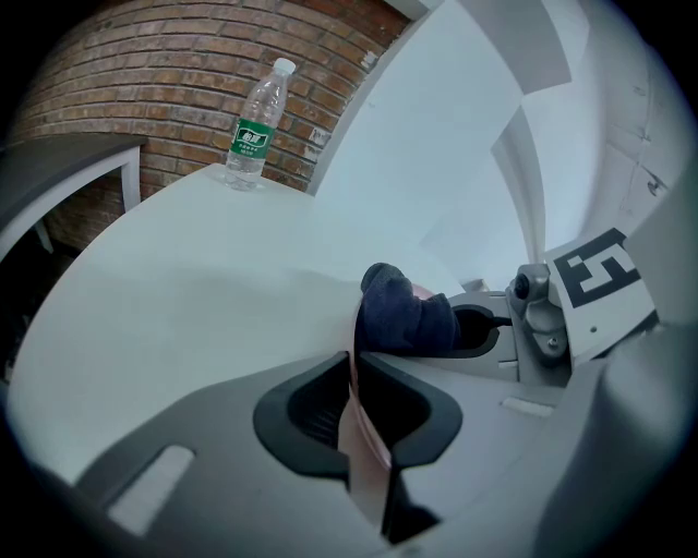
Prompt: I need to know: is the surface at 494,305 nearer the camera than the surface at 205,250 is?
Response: yep

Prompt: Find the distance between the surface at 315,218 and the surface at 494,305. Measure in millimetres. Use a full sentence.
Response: The actual distance between the surface at 315,218 and the surface at 494,305 is close to 309 mm.

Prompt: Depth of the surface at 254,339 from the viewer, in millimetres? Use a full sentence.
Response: In camera coordinates, the surface at 254,339 has a depth of 112 mm.

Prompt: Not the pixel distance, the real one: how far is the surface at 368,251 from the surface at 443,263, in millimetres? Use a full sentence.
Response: Measured point to point, the surface at 368,251 and the surface at 443,263 are 958 mm apart.

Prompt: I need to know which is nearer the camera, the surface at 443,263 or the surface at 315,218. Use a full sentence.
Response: Comparing the surface at 443,263 with the surface at 315,218, the nearer to the camera is the surface at 315,218.

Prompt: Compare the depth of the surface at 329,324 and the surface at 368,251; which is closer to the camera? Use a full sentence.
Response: Comparing the surface at 329,324 and the surface at 368,251, the smaller distance from the camera belongs to the surface at 329,324.

